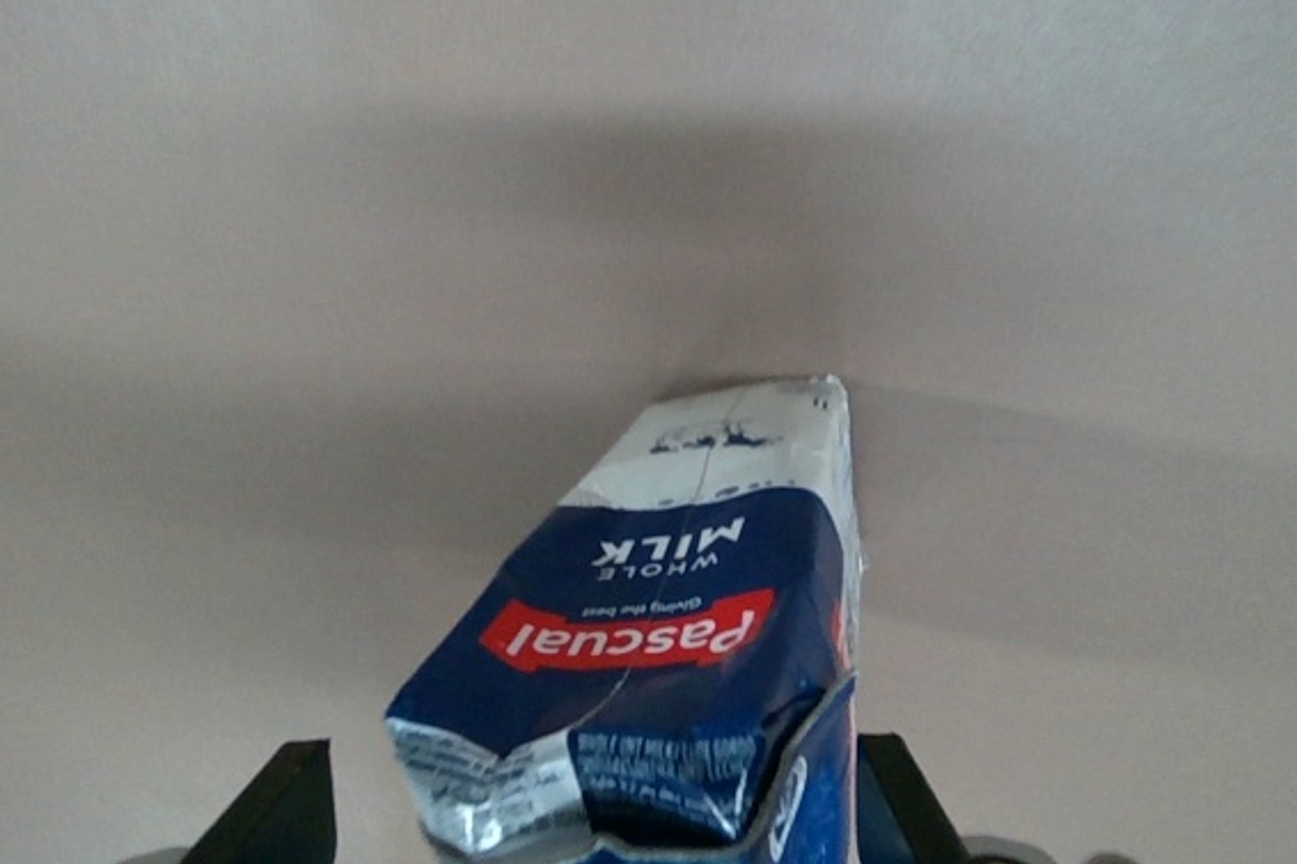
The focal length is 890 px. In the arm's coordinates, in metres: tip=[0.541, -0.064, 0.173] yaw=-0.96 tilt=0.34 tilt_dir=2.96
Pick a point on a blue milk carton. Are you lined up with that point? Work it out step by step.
Blue milk carton: pixel (626, 732)
Where the gripper would land: (595, 750)
Offset right in the picture: about 0.012 m
Offset up in the picture: about 0.024 m
Picture right, in the arm's axes = (cos(yaw), sin(yaw)) = (cos(-0.96), sin(-0.96)) = (0.574, -0.819)
Picture up, in the arm's axes = (-sin(yaw), cos(yaw)) = (0.819, 0.574)
Move = offset right * picture right + offset up * picture up = 0.012 * (0.574, -0.819) + 0.024 * (0.819, 0.574) = (0.027, 0.004) m
New position = tip + move = (0.541, -0.064) + (0.027, 0.004) = (0.568, -0.060) m
Length of the move = sqrt(0.027^2 + 0.004^2) = 0.027 m
Lined up (within 0.02 m)? 0.027 >= 0.02, so no
